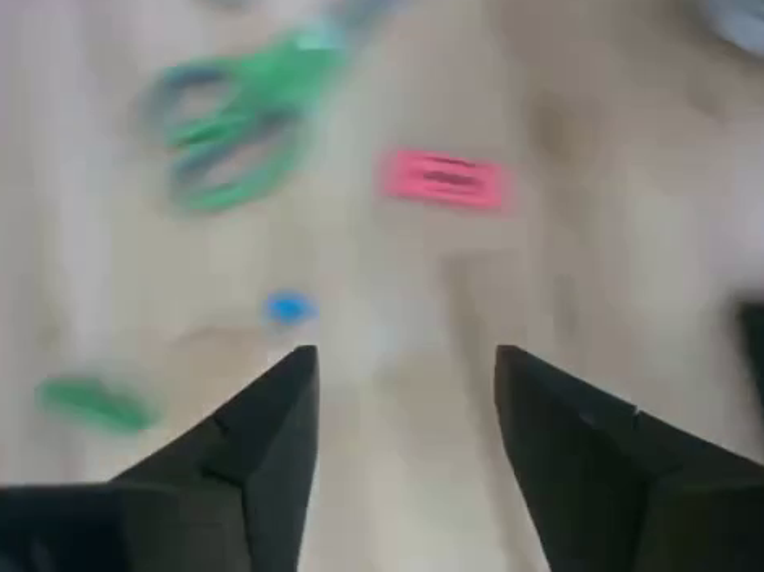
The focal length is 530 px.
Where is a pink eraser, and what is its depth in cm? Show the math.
Location: (445, 177)
Edge pixels: (384, 168), (502, 188)
Apparent size = √((502 − 384)² + (188 − 168)²) = 120 px
Real size ≈ 5.4 cm
Depth = focal length × real size ÷ apparent size = 530 × 5.4 ÷ 120 = 23.9 cm
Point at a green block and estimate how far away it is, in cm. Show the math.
Location: (98, 404)
Edge pixels: (88, 421), (104, 382)
Apparent size = √((104 − 88)² + (421 − 382)²) = 42 px
Real size ≈ 1.9 cm
Depth = focal length × real size ÷ apparent size = 530 × 1.9 ÷ 42 = 24.0 cm
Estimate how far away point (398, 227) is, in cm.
23.7
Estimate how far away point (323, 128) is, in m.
0.248
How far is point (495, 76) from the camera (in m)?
0.242
